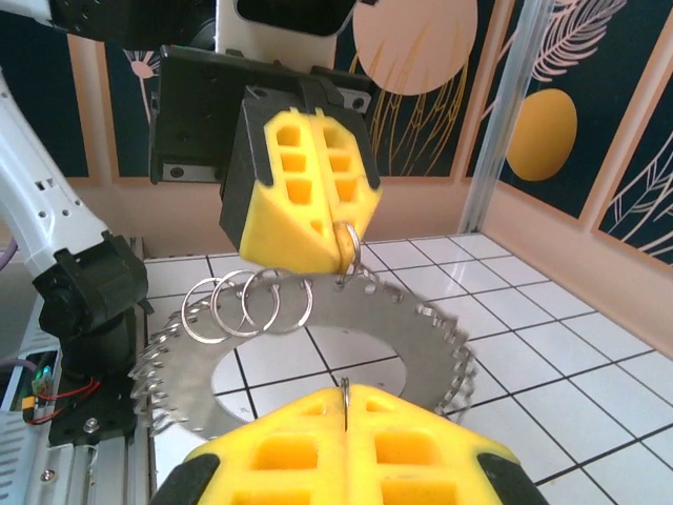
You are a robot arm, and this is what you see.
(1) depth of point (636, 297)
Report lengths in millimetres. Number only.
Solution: 681
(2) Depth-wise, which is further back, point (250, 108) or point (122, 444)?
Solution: point (122, 444)
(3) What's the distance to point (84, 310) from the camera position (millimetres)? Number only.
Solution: 368
